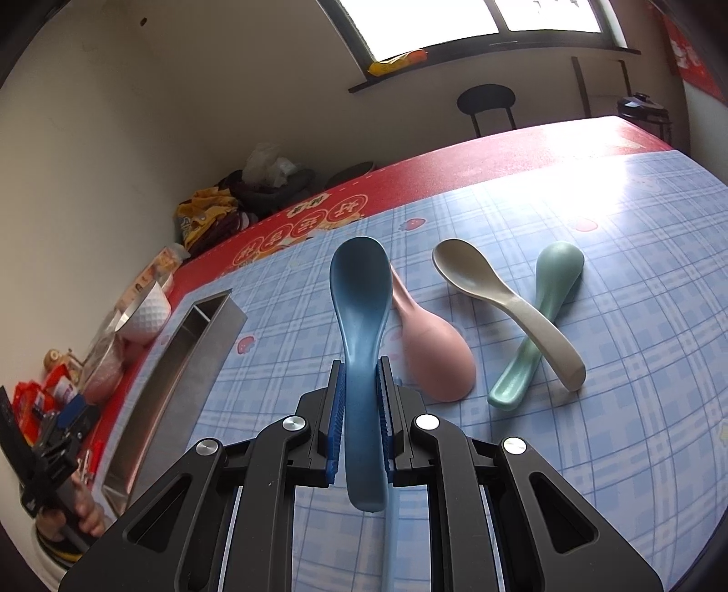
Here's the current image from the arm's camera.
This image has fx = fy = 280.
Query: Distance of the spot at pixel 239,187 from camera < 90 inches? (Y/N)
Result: Y
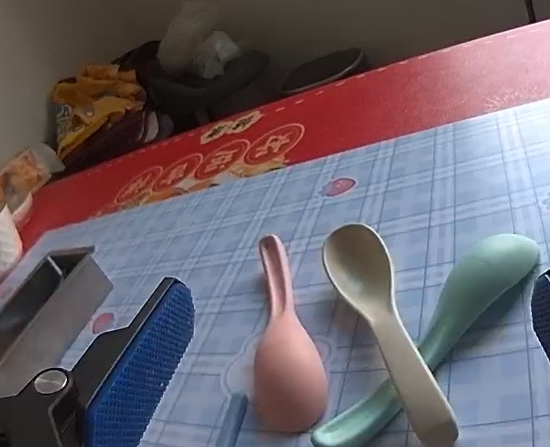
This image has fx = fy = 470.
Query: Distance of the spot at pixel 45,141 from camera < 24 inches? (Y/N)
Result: N
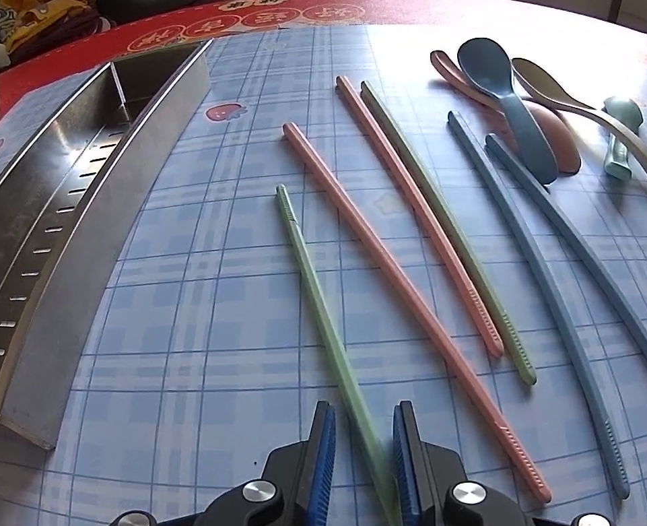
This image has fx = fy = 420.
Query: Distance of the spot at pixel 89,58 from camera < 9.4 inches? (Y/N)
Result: N
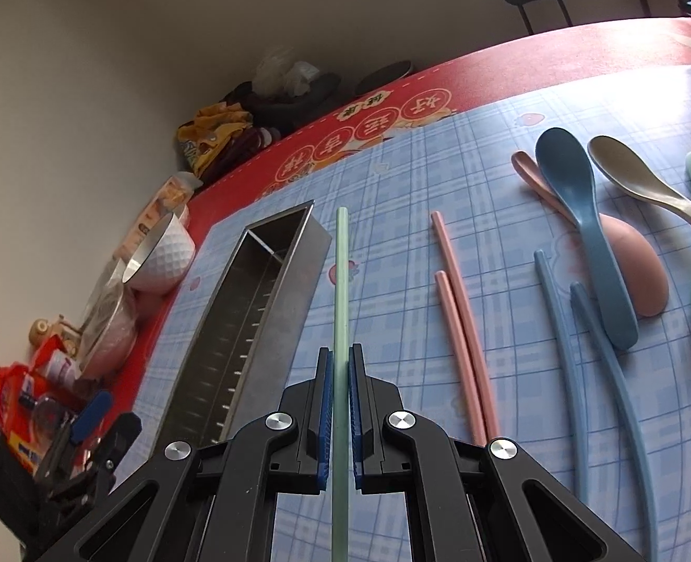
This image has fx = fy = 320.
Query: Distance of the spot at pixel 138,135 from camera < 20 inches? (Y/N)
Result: N
